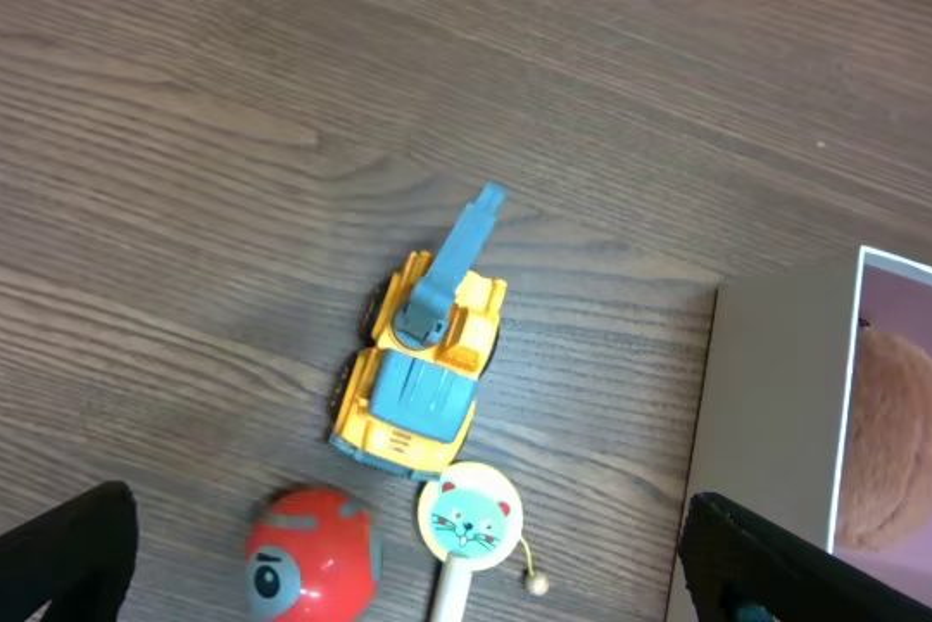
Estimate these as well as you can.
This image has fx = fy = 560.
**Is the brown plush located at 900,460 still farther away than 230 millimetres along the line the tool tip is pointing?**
no

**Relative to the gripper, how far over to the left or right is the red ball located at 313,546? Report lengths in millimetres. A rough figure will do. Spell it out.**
thirty-nine millimetres left

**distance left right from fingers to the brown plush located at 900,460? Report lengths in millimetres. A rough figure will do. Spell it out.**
two hundred eight millimetres right

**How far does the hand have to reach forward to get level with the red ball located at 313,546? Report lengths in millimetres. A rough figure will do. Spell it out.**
eighty-six millimetres

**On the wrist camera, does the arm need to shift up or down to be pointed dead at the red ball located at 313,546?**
down

